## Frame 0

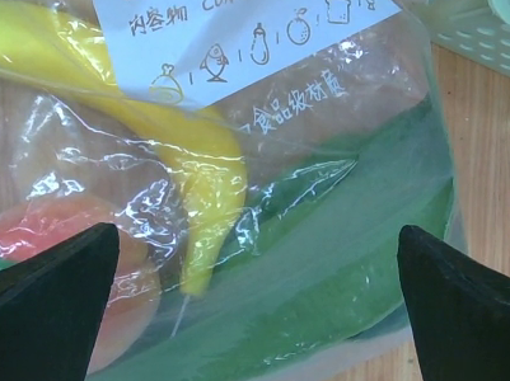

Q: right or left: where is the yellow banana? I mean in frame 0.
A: left
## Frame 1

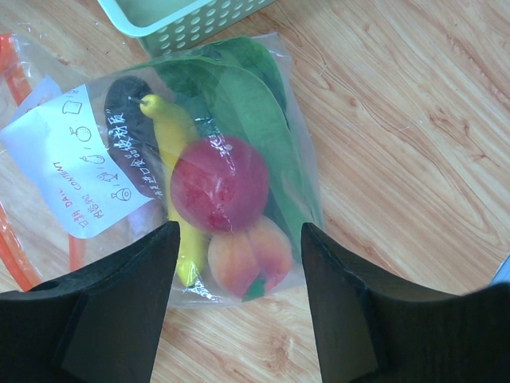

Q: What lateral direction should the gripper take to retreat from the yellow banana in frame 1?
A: right
